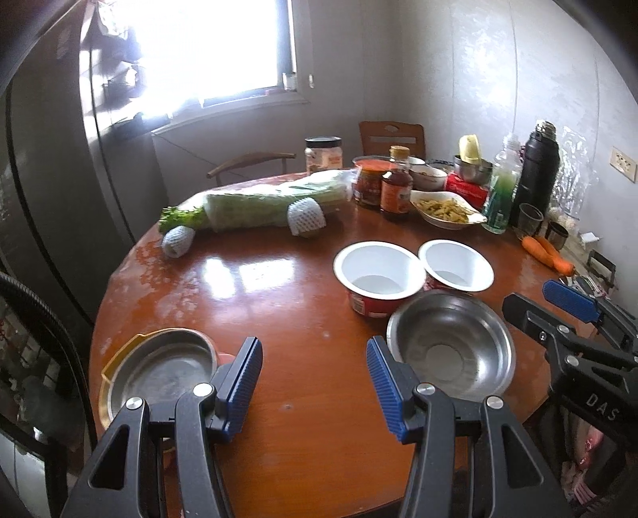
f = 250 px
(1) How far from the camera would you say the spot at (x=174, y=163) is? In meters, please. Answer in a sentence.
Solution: From the viewpoint of this photo, the spot at (x=174, y=163) is 1.102 m away.
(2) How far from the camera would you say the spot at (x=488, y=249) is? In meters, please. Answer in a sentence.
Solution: From the viewpoint of this photo, the spot at (x=488, y=249) is 0.395 m away.
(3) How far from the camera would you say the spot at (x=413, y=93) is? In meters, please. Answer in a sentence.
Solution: From the viewpoint of this photo, the spot at (x=413, y=93) is 1.080 m away.
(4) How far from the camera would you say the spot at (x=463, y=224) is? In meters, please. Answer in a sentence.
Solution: From the viewpoint of this photo, the spot at (x=463, y=224) is 0.410 m away.
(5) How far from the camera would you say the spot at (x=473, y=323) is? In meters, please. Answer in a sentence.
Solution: From the viewpoint of this photo, the spot at (x=473, y=323) is 0.242 m away.
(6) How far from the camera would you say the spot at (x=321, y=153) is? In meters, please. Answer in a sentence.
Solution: From the viewpoint of this photo, the spot at (x=321, y=153) is 0.561 m away.
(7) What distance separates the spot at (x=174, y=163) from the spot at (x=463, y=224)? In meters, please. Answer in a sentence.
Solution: Between the spot at (x=174, y=163) and the spot at (x=463, y=224), the distance is 1.401 m.
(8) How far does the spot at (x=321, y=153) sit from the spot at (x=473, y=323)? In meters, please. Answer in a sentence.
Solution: The spot at (x=473, y=323) and the spot at (x=321, y=153) are 0.517 m apart.
